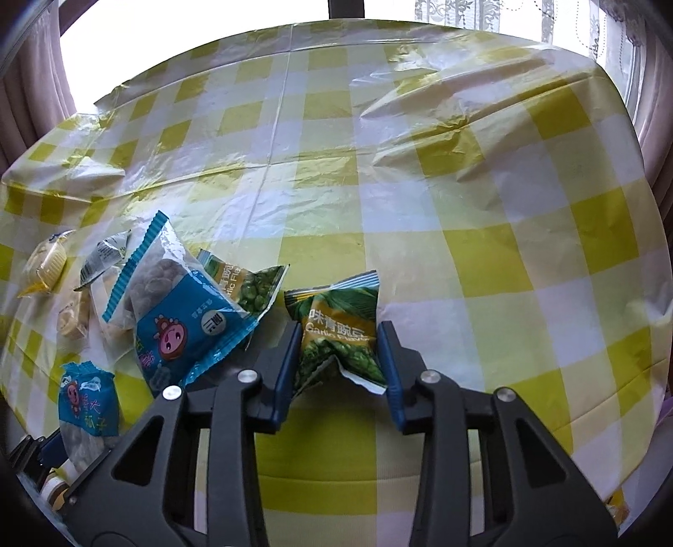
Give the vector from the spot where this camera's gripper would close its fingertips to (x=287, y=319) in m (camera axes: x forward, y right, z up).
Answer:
(0.006, -0.029, 0.006)

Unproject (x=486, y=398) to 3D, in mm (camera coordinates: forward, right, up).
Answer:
(66, 48, -44)

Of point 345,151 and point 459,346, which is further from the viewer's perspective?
point 345,151

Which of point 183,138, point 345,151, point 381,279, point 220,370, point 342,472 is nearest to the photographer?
point 342,472

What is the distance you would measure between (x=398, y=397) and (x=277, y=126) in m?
0.287

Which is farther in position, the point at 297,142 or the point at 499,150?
the point at 297,142

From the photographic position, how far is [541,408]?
0.294 feet

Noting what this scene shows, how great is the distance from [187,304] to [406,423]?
106 mm

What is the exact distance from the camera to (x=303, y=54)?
29.5 centimetres

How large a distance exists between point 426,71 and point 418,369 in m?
0.319

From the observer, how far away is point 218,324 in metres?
0.108

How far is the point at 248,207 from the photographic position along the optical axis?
202mm

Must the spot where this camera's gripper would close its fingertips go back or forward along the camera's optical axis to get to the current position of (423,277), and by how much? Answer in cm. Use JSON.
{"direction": "forward", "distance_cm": 2.0}

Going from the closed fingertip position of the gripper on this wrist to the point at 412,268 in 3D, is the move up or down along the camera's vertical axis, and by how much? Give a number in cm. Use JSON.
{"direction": "up", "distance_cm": 3.3}

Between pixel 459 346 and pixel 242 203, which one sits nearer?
pixel 459 346

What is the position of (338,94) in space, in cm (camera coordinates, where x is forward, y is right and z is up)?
(27.1, -0.3, 20.5)

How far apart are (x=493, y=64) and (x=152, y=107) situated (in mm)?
502

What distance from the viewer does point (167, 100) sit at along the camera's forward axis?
0.298 m

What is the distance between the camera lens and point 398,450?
0.092 metres

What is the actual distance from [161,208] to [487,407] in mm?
296

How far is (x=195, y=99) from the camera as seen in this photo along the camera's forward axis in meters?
0.293

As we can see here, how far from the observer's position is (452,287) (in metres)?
0.143

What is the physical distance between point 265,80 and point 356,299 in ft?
1.121

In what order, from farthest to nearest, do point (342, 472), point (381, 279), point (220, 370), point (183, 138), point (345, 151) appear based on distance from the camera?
point (183, 138)
point (345, 151)
point (381, 279)
point (220, 370)
point (342, 472)

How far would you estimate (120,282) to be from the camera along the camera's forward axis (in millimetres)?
120

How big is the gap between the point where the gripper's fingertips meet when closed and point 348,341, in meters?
0.030

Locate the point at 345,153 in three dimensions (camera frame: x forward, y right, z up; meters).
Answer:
(0.232, 0.004, 0.104)
